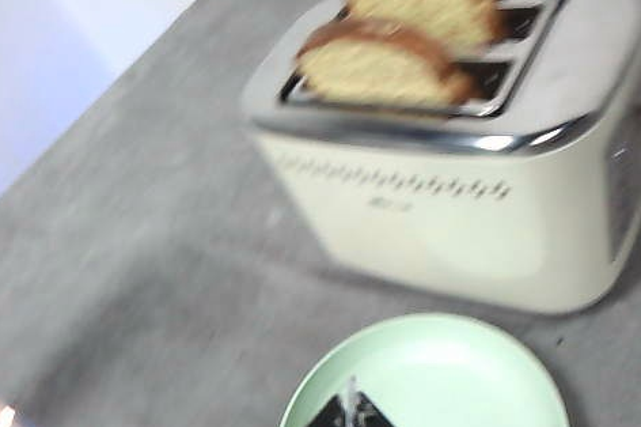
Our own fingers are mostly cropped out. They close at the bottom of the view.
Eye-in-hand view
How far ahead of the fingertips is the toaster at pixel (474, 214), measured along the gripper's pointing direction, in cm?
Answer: 24.6 cm
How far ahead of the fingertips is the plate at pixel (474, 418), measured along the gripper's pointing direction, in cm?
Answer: 24.8 cm
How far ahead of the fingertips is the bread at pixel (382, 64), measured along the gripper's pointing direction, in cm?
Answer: 25.6 cm
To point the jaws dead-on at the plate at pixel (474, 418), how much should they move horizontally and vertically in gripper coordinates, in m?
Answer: 0.087 m right, 0.163 m down
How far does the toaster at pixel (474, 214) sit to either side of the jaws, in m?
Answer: 0.076 m right
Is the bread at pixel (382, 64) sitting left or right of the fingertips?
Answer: Right
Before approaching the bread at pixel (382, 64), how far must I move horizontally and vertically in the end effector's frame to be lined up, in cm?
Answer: 1.9 cm right, 6.7 cm up
